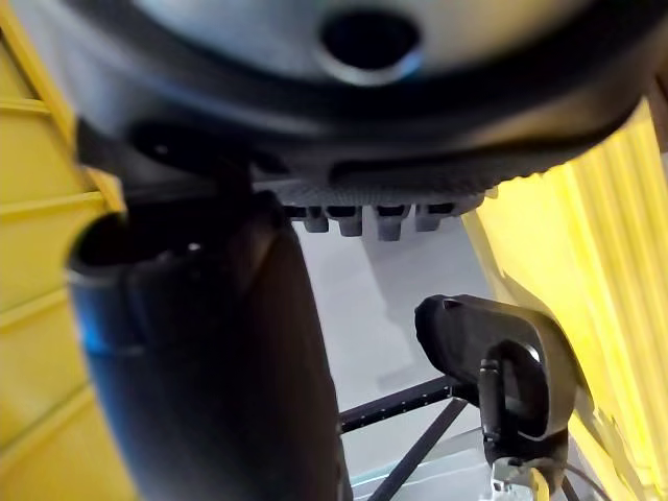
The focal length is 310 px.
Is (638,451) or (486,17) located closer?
(486,17)

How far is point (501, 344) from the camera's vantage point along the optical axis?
0.34m

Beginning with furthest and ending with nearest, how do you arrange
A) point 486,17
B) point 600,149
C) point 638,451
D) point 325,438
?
point 638,451, point 600,149, point 325,438, point 486,17

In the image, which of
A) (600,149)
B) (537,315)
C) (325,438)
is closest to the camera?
(325,438)

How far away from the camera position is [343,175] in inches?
2.55

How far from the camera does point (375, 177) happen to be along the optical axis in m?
0.07

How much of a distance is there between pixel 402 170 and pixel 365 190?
1.1 cm

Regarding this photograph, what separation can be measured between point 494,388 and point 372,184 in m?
0.34

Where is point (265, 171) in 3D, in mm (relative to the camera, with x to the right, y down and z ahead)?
(-15, -17, 63)

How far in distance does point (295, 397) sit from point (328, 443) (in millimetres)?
21

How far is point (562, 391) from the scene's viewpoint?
11.57 inches

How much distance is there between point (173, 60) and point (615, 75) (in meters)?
0.07

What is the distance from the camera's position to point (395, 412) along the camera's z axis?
0.75 meters

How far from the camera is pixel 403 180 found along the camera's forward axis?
0.07 meters

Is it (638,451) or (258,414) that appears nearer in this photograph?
(258,414)

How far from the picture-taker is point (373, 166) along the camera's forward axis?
6.3cm

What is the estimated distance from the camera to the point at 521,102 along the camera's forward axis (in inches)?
2.13

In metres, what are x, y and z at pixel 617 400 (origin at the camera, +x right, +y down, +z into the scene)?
(0.208, 0.109, 0.233)

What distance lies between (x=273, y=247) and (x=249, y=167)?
0.64 inches

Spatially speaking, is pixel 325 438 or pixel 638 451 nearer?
pixel 325 438

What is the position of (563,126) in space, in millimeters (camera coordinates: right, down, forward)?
(42, -24, 59)

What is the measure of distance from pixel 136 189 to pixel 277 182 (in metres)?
0.03

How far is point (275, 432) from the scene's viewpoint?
0.06 m
